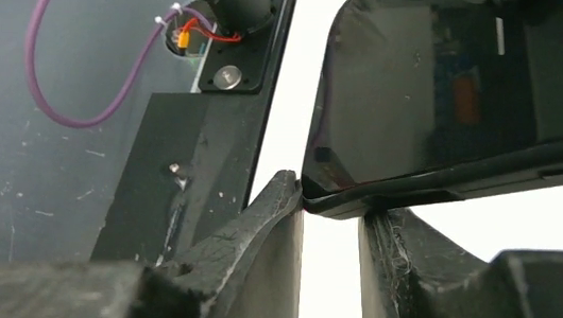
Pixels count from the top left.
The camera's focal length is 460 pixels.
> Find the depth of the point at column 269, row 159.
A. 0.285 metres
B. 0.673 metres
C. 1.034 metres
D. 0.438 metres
D
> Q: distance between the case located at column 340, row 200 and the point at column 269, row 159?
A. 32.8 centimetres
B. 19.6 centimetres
A
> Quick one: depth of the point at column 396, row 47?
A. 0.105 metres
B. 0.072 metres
A
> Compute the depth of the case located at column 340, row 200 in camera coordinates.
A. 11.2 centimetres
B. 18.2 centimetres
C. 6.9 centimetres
A
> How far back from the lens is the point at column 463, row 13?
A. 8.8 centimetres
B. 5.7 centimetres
A
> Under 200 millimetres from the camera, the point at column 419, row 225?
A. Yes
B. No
A
